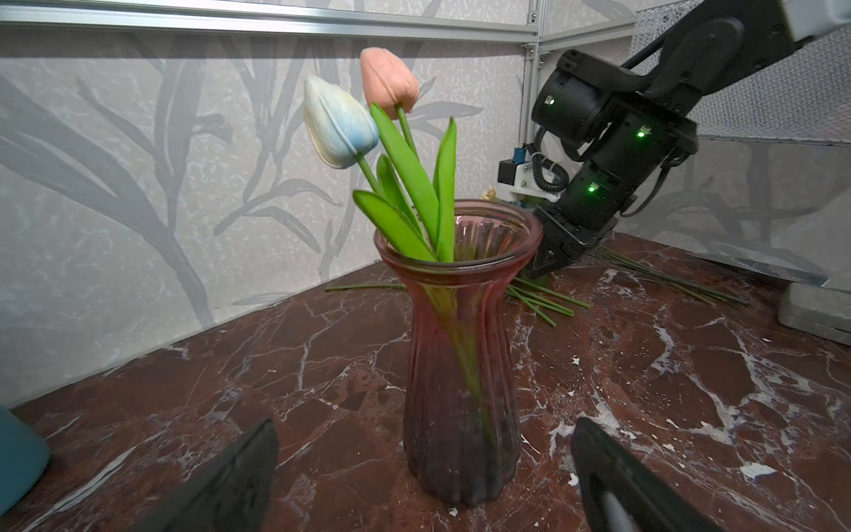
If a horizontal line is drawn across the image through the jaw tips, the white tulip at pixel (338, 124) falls above it.
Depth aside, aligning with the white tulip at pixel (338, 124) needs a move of 2 inches left and 3 inches up.
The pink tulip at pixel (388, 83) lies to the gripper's left.
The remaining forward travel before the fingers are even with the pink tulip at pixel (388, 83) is 6 inches.
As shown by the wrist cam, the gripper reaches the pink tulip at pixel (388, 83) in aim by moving up.
